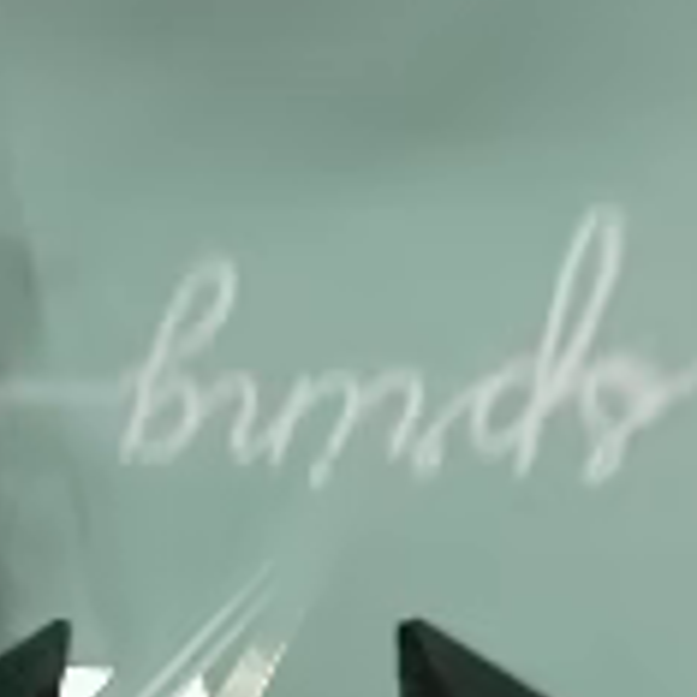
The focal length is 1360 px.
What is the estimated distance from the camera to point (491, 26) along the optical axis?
0.716 feet

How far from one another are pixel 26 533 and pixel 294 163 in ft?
0.326

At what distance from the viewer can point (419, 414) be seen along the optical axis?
0.240 metres

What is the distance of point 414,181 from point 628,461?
5.9cm

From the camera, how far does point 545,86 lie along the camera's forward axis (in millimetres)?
219

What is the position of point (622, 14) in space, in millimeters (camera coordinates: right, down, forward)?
(41, -50, 212)

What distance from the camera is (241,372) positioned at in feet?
0.816

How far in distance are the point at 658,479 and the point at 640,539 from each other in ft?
0.037

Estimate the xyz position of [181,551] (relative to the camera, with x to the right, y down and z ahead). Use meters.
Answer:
(-0.033, 0.040, 0.265)

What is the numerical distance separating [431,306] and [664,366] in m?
0.039

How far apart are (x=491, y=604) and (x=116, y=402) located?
0.080 meters

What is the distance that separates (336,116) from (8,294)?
0.076 m

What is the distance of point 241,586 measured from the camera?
0.864 ft

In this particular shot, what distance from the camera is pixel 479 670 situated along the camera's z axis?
0.174 meters

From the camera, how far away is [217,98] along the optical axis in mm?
235

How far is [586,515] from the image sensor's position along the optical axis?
23.6 centimetres

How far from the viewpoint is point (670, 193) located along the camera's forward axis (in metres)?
0.215

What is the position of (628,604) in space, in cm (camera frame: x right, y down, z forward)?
(4.8, 4.4, 23.8)
